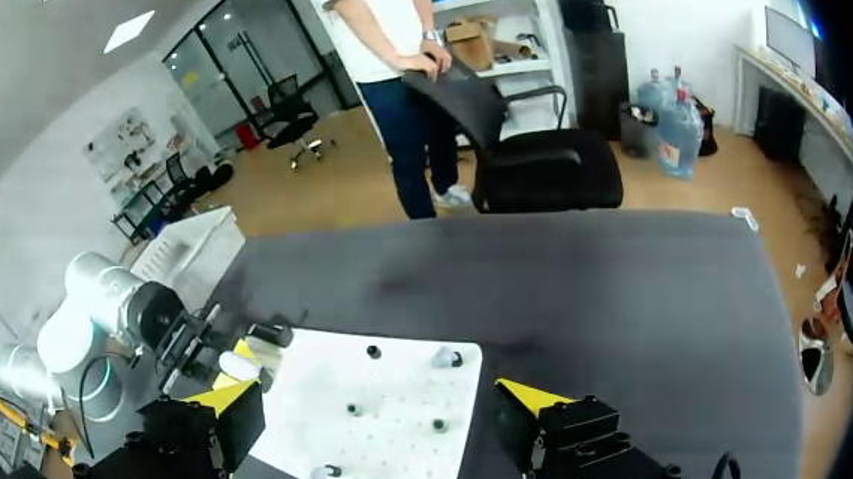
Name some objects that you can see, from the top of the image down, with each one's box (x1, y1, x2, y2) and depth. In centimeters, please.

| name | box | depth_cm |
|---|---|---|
| cardboard box | [446, 18, 494, 70] | 120.3 |
| black cabinet | [566, 30, 630, 141] | 114.9 |
| white shelf | [476, 58, 552, 79] | 124.4 |
| black office chair | [263, 75, 323, 171] | 262.5 |
| black office chair | [160, 153, 213, 223] | 285.1 |

